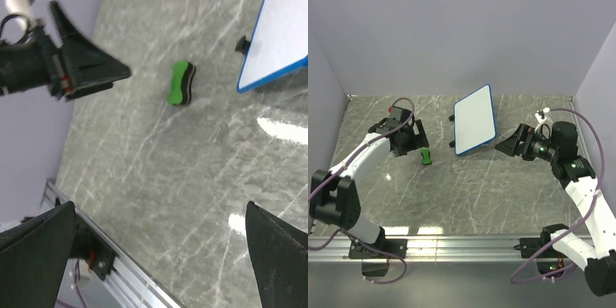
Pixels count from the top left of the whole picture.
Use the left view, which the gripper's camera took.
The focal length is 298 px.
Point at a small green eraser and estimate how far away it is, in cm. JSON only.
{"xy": [181, 83], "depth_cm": 48.4}
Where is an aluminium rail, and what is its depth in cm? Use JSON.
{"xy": [141, 288], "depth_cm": 52.6}
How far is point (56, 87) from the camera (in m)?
0.389
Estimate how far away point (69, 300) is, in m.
0.699
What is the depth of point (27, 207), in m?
0.851
